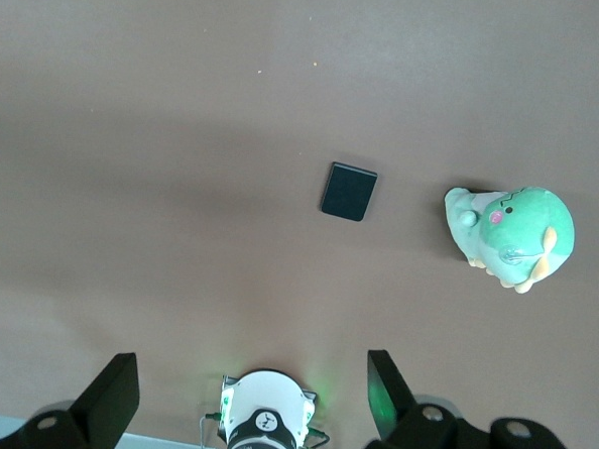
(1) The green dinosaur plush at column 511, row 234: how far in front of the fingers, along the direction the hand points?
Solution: 303 millimetres.
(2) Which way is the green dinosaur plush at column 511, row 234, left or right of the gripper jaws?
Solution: Right.
